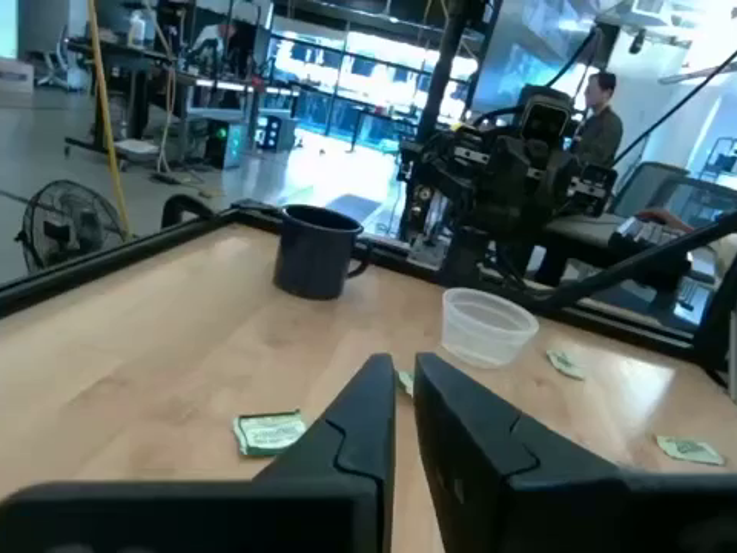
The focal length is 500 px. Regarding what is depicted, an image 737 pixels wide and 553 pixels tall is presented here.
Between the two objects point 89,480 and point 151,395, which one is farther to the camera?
point 151,395

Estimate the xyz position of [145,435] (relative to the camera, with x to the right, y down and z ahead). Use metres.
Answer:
(-0.147, 0.104, 0.320)

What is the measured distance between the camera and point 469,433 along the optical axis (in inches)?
2.76

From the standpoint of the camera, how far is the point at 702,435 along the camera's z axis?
0.515m

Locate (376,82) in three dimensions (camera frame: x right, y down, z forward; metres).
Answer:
(0.077, -1.857, 4.774)

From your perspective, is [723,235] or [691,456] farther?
[723,235]

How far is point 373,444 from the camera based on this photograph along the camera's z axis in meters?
0.066

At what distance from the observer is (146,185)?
3.990 m

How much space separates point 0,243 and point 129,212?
0.920 meters

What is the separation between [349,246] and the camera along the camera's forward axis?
58.8 cm

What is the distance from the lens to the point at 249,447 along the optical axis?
1.085 ft

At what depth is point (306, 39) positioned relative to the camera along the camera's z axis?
4783 mm

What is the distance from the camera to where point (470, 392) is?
85 millimetres

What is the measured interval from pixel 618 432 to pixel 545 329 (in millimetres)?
226

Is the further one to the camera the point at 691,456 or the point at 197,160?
the point at 197,160

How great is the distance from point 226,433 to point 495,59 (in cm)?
109.8

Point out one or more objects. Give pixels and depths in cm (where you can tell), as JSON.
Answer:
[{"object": "person", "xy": [602, 108]}, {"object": "dark mug", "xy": [317, 251], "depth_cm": 56.5}]

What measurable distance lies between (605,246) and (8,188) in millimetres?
3463
